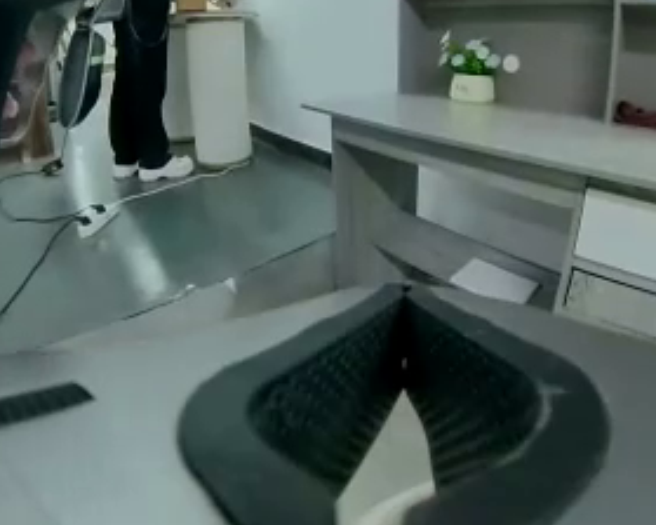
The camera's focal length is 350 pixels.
**Question:** Distance to the point at (412, 173) exceeds distance to the spot at (541, 147) by how much, in inches?
**Answer:** 25.4 in

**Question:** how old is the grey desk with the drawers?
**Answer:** Can't tell from the photo.

**Question:** How far back from the lens is the person at (158, 24), in inches?
**Answer:** 52.8 in

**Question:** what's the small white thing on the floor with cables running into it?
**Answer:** It looks like a power strip.

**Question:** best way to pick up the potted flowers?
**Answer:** Grip the pot gently, keep it upright.

